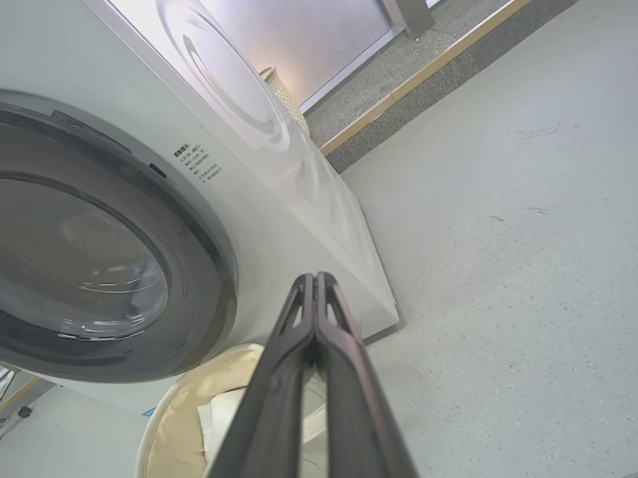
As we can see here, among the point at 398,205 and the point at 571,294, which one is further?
the point at 398,205

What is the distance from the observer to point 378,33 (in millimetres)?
1182

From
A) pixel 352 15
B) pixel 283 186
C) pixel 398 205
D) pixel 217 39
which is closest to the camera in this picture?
pixel 283 186

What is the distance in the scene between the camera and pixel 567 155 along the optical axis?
24.93 inches

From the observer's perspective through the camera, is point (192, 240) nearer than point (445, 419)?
Yes

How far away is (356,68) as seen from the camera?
1189mm

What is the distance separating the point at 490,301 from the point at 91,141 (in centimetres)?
59.3

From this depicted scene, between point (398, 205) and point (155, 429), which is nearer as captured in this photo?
point (155, 429)

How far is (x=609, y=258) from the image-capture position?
1.575 ft

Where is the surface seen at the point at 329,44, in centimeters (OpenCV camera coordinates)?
(3.7, -69.8, 117.9)

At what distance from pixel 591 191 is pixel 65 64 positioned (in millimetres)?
759

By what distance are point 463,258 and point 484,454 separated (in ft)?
1.078

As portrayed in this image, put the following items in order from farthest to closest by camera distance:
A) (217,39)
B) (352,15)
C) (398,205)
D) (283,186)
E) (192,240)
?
(352,15), (398,205), (217,39), (283,186), (192,240)

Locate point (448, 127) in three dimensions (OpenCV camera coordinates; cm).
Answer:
(36.0, -31.3, 92.8)

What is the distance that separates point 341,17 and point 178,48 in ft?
3.080

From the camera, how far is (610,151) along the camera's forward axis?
0.582 meters

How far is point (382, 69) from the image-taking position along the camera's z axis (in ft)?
3.718

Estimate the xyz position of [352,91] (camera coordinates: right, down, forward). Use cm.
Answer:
(11.6, -52.2, 116.5)

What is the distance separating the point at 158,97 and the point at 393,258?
56.3cm

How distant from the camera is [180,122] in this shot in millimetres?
350

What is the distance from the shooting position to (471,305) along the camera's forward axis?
56.7 cm

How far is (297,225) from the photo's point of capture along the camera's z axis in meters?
0.449

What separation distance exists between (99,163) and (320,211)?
1.017 ft
